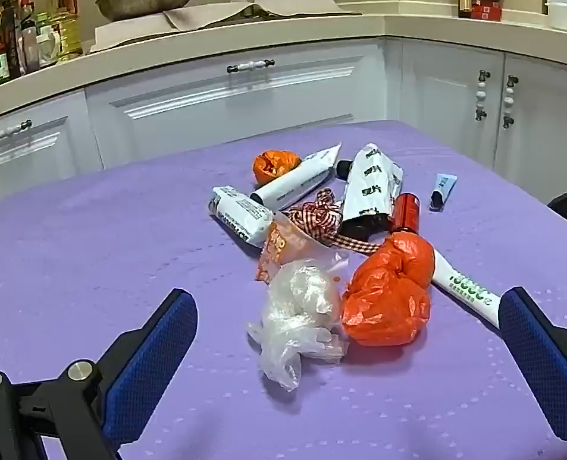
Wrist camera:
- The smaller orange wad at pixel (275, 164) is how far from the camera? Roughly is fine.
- 393 mm
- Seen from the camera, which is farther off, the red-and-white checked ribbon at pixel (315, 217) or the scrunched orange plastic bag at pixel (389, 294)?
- the red-and-white checked ribbon
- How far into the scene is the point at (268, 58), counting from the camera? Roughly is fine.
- 821 mm
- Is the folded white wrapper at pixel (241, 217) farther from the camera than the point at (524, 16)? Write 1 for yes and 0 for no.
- 0
